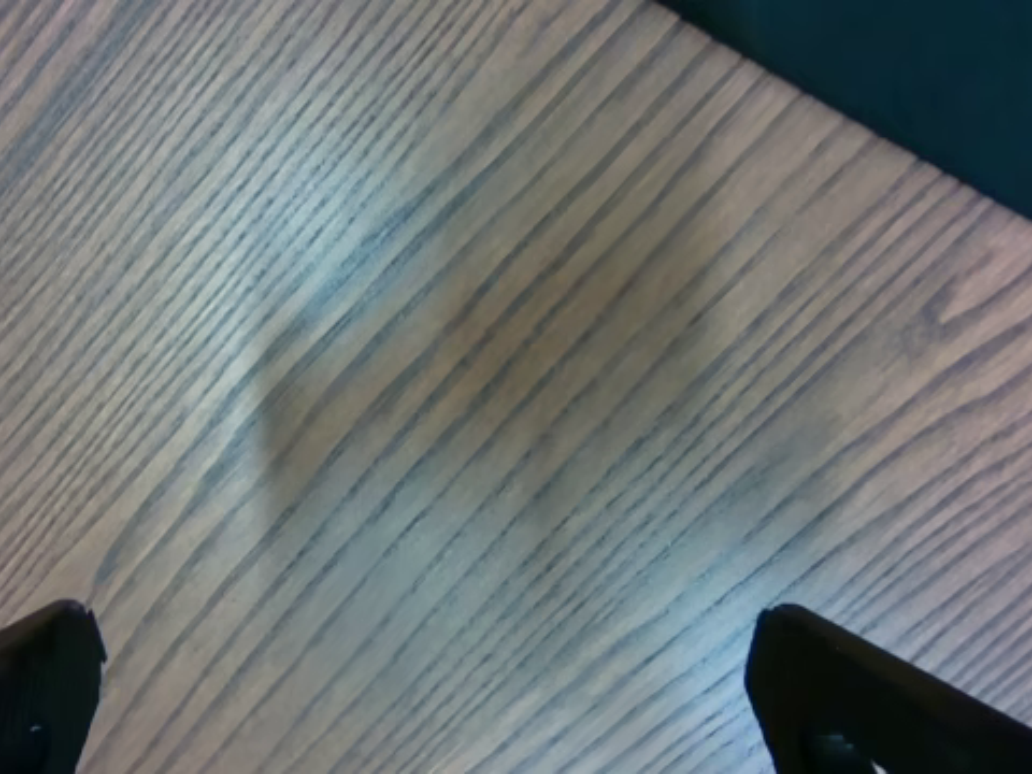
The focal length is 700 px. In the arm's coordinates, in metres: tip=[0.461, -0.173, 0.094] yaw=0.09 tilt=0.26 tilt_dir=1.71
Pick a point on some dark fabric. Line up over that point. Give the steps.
Dark fabric: pixel (977, 78)
Spot straight below the gripper: (430, 452)
Gap right in the image: about 0.133 m
Gap up in the image: about 0.096 m
Image right, in the arm's axes = (cos(yaw), sin(yaw)) = (cos(0.09), sin(0.09)) = (0.996, 0.090)
Image up, in the arm's axes = (-sin(yaw), cos(yaw)) = (-0.090, 0.996)
Move = gap right * image right + gap up * image up = 0.133 * (0.996, 0.090) + 0.096 * (-0.090, 0.996) = (0.124, 0.108) m
Target = tip + move = (0.461, -0.173) + (0.124, 0.108) = (0.585, -0.065) m
Distance to move = sqrt(0.124^2 + 0.108^2) = 0.164 m
Lined up already (within 0.02 m)? 0.164 >= 0.02, so no
